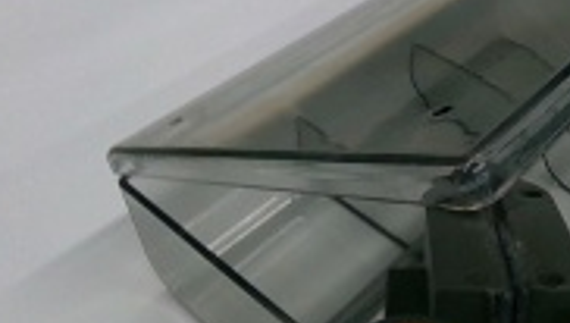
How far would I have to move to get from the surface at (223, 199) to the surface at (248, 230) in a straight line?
1.4 cm
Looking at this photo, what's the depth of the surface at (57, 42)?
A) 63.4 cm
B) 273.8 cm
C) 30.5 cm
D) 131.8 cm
C)
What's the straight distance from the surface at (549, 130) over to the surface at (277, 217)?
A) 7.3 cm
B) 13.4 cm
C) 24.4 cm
B)
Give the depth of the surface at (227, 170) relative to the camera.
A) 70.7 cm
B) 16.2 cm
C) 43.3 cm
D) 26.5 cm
B)
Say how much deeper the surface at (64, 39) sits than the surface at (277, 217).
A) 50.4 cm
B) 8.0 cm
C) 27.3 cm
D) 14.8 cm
B)
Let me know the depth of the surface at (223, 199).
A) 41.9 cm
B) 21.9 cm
B)
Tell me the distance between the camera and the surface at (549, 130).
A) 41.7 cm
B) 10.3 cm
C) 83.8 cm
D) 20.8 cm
B)
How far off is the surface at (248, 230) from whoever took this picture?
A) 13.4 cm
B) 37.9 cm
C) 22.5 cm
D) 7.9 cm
C)
